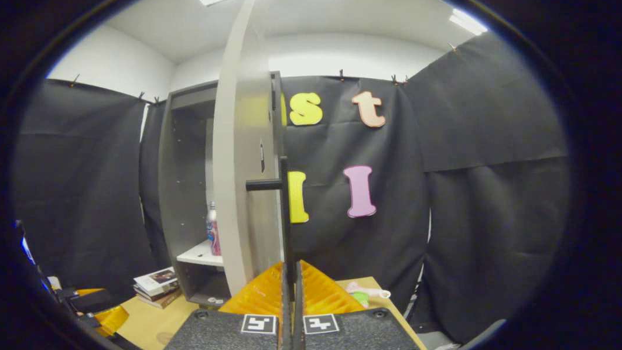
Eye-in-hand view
Query: In this picture, how far from the camera is the spot at pixel (317, 65)? Use a full sentence.
Result: The camera is separated from the spot at pixel (317, 65) by 122.8 cm.
Query: Length of the straight line joining the spot at pixel (376, 204) and the spot at pixel (226, 133)? Use a full sentence.
Result: In the real scene, the spot at pixel (376, 204) and the spot at pixel (226, 133) are separated by 108.3 cm, point to point.
Query: Is the gap between the camera and the spot at pixel (410, 164) smaller than 50 cm?
Result: no
Query: Not the pixel distance, the real one: how far is the spot at pixel (387, 254) from the spot at pixel (410, 164)? Use a full sentence.
Result: A string stretched from the spot at pixel (387, 254) to the spot at pixel (410, 164) would measure 66.7 cm.
Query: Using depth, how far is the spot at pixel (391, 278) from the spot at pixel (317, 65)? Use a full sentence.
Result: The vector from the spot at pixel (391, 278) to the spot at pixel (317, 65) has a length of 181.0 cm.
Query: The spot at pixel (376, 204) nearer to the lens than the spot at pixel (137, 210)?
Result: no
Query: Distance of the spot at pixel (391, 278) from the lens? Use a full sentence.
Result: From where the picture was taken, the spot at pixel (391, 278) is about 101.9 cm away.
